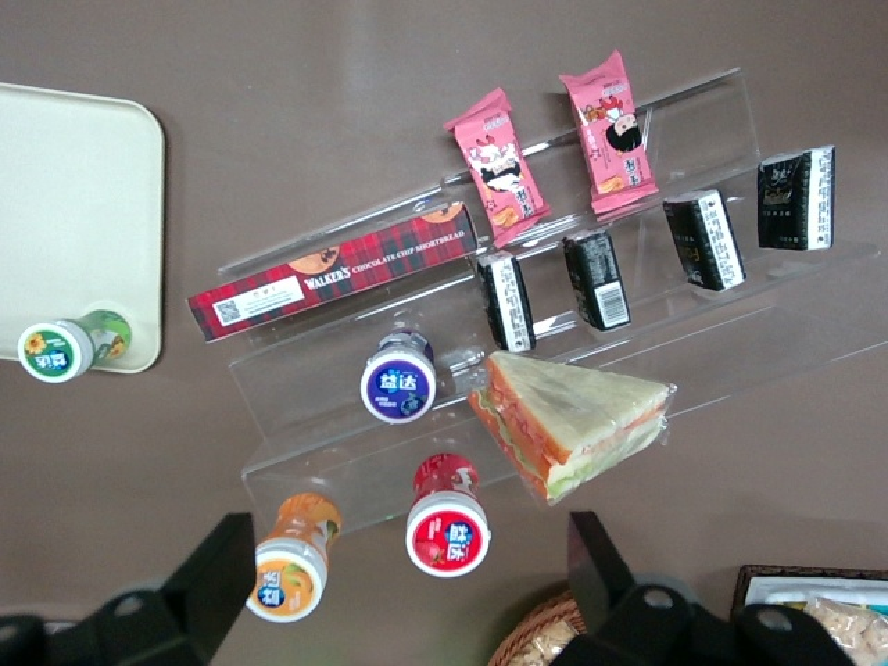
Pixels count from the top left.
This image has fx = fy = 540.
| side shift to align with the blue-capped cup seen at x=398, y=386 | left 2.9 centimetres |
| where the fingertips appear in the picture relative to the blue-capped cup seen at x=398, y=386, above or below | below |
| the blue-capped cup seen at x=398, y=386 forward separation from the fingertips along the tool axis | 23.4 centimetres |
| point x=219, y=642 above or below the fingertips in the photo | below |
